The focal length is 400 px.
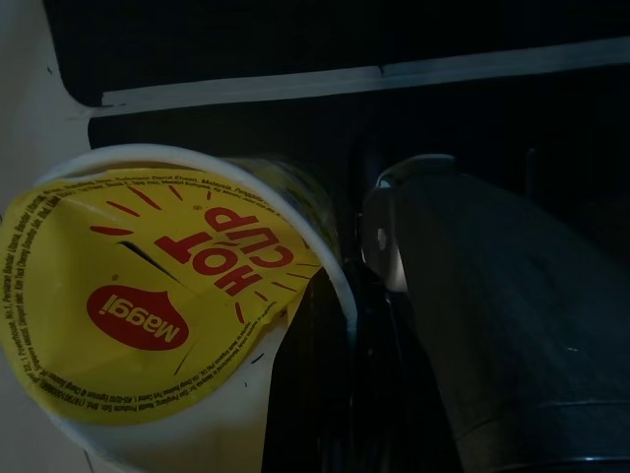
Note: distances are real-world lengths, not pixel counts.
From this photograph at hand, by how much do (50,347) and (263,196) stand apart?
0.067m

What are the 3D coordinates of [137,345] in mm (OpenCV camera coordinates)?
(-50, 31, 112)

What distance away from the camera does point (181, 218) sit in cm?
10.7

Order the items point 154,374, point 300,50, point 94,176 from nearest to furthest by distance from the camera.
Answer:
1. point 94,176
2. point 154,374
3. point 300,50

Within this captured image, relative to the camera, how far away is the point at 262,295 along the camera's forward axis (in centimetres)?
13.1

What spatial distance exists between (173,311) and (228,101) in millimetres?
536

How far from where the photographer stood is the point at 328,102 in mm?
589

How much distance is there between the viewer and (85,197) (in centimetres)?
8.9

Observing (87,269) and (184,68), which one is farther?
(184,68)

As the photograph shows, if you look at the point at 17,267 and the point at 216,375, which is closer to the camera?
the point at 17,267

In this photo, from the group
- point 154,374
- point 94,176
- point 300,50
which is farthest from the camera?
point 300,50

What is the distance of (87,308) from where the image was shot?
103 mm

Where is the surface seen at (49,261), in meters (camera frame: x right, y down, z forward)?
(-0.062, 0.006, 0.092)

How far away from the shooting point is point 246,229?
11.8cm

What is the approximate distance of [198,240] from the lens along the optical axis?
4.61 inches

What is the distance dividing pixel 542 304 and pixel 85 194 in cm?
12.4

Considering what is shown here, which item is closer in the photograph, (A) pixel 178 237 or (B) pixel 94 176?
(B) pixel 94 176

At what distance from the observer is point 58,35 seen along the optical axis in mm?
593

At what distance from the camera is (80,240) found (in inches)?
3.78

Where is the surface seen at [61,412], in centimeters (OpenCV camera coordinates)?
(-6.0, 4.2, 9.4)

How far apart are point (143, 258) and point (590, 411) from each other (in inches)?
4.68

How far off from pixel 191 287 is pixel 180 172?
0.050m

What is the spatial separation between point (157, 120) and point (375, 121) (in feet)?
1.084
